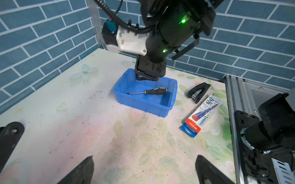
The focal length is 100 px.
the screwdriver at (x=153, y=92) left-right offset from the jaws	3.8 cm right
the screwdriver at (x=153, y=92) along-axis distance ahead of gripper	29.9 cm
